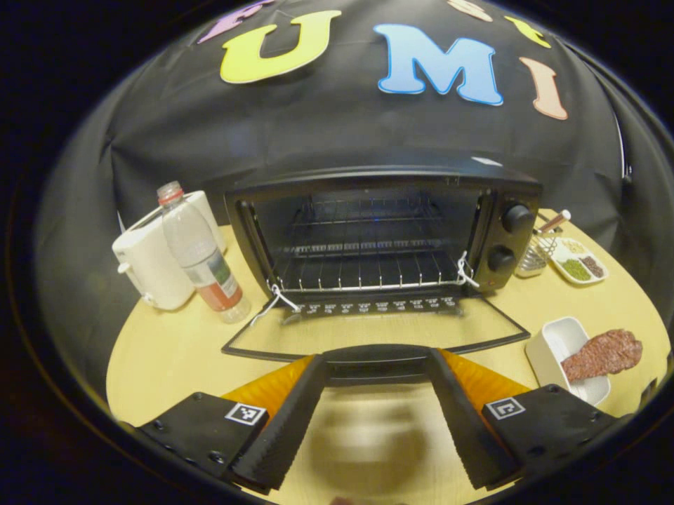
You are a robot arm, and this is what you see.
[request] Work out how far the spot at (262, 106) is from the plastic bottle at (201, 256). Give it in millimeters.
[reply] 446
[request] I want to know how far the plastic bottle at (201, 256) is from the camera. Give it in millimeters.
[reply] 249
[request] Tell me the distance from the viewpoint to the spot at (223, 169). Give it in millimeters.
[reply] 521
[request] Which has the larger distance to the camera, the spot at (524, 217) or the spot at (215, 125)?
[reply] spot at (215, 125)
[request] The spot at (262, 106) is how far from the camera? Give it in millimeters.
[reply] 422
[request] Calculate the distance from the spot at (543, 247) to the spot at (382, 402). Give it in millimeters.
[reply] 370
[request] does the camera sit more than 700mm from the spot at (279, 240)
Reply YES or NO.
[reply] NO
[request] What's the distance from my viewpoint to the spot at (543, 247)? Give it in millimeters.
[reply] 262
